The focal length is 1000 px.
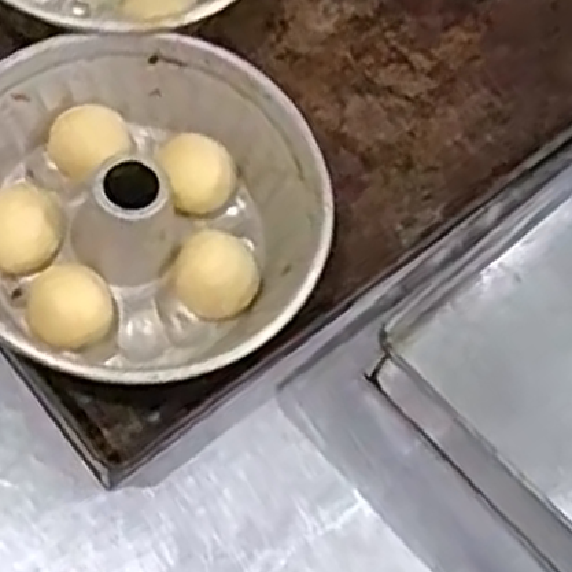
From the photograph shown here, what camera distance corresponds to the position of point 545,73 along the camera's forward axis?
27.35 inches

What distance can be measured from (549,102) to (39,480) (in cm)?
40.9

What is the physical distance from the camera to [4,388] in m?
0.557

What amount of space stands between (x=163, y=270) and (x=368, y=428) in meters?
0.149

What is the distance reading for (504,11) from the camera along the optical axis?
716mm

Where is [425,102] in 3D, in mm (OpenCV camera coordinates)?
(91, -122, 684)

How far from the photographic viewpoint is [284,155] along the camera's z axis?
1.966 ft

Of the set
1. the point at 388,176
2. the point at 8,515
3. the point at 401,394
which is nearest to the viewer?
the point at 8,515

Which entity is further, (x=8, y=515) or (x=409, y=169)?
(x=409, y=169)

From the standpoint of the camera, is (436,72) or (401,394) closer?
(401,394)

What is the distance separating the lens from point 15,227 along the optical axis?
57.2 cm

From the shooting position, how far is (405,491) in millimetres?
585

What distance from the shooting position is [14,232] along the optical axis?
22.57 inches

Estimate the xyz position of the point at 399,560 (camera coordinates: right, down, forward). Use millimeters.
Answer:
(60, 149, 564)

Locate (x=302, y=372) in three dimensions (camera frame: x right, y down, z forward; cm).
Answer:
(0.9, 5.1, 59.7)

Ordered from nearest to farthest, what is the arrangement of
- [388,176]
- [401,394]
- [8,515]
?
[8,515]
[401,394]
[388,176]

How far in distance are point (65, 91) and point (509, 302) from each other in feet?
0.985

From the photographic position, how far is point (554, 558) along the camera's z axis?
0.581 m

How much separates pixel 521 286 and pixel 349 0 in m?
0.231

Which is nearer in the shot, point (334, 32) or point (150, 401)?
point (150, 401)

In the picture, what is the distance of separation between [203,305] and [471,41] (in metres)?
0.275

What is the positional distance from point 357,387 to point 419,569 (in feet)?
0.346

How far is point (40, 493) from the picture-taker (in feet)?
1.769
